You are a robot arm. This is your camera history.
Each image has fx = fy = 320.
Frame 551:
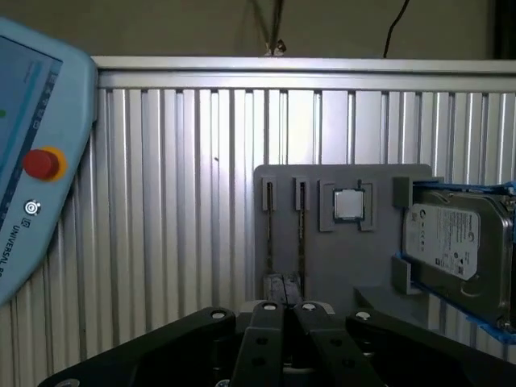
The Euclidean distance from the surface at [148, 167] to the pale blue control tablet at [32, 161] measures 0.11 m.
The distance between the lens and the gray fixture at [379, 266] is 0.37 m.
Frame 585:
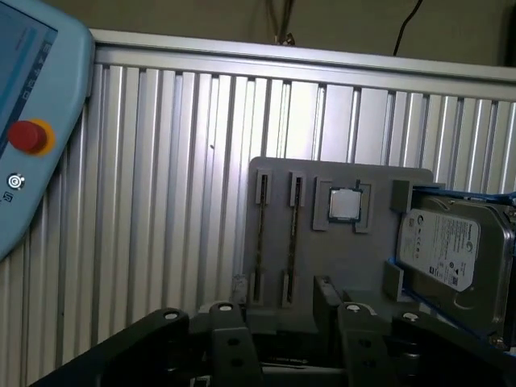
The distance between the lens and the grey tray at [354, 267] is 0.36 m.
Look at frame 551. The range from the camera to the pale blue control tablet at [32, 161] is 0.31 m.
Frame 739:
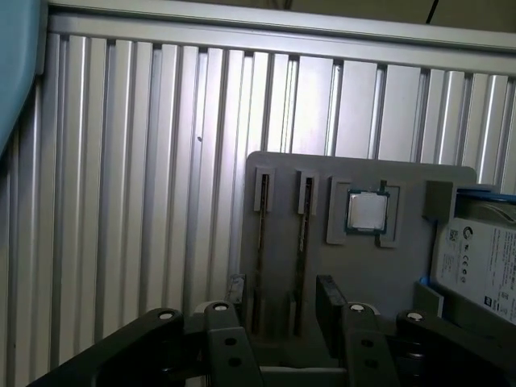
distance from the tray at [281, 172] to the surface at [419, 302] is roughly 0.17 m
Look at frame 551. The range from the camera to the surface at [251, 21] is 1.07 m.
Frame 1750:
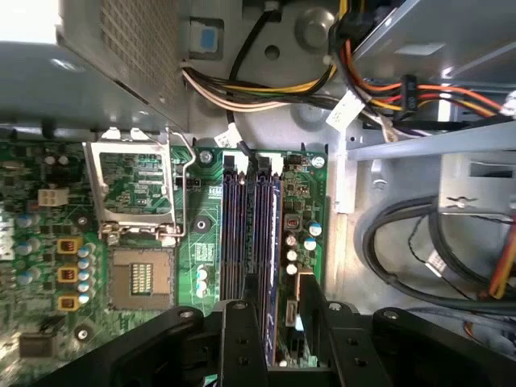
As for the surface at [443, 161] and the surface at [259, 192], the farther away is the surface at [259, 192].
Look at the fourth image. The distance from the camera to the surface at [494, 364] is 0.08 m.
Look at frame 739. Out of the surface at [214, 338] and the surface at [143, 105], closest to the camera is the surface at [214, 338].
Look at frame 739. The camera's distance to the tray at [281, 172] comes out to 0.28 m.
